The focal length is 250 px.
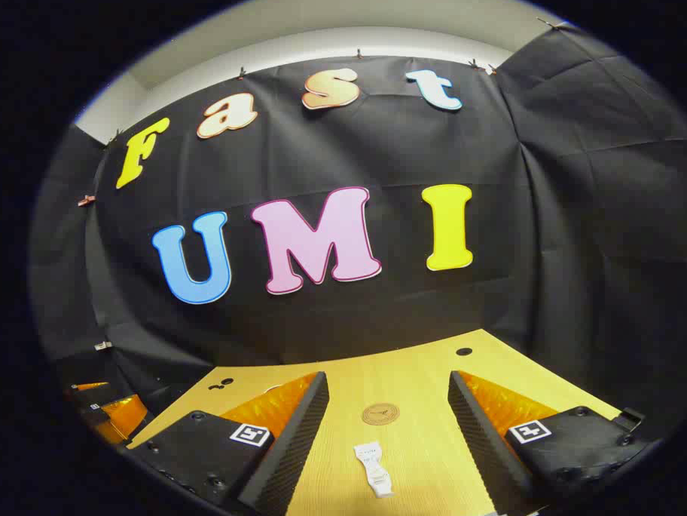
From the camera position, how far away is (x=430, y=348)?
0.721 metres

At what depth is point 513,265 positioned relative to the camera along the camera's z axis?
0.724m

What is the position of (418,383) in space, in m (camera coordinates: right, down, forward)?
(0.186, 0.372, 0.530)

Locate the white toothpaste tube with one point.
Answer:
(374, 468)

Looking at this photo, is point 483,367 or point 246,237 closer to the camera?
point 483,367

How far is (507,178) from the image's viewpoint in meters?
0.693

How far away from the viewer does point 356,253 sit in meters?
0.719

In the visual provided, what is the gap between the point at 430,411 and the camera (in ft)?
1.320

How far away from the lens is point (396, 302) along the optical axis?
0.747m

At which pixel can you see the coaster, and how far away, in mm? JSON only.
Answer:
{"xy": [380, 413], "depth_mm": 437}

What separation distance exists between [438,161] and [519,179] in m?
0.354

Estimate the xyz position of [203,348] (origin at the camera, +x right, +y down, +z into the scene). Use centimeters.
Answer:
(-56.1, 38.1, 76.2)

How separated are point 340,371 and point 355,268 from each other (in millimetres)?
374

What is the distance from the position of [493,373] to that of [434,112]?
954mm

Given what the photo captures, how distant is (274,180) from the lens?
0.679 metres

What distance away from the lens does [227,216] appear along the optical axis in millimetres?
683

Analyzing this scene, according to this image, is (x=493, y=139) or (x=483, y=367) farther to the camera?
(x=493, y=139)

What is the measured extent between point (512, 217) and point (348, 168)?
23.95 inches
